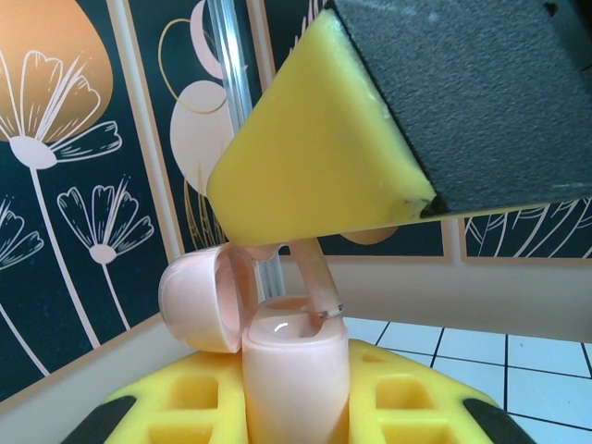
Query: How much distance lies between the surface at (307, 229) and the surface at (92, 156), point to point, in inches? A rough figure will do. Just the number.
Result: 24
Query: If you measured straight from the open pink case at (294, 365) to the surface at (311, 14) with a ruler, what would you get, in inches? A rough figure will do. Just the number.
Result: 31
Query: Which is farther away in this picture, the open pink case at (294, 365) or the surface at (311, 14)?
Result: surface at (311, 14)
Query: checking depth order, the surface at (307, 229) or the surface at (217, 70) nearer the camera?
Result: surface at (307, 229)
Query: Of the surface at (336, 360) and the surface at (164, 341), which lies nearer to the camera?
Result: surface at (336, 360)
Query: How far from the camera would you say the surface at (92, 156) is, in inches? A rough figure will do. Just the number.
Result: 22
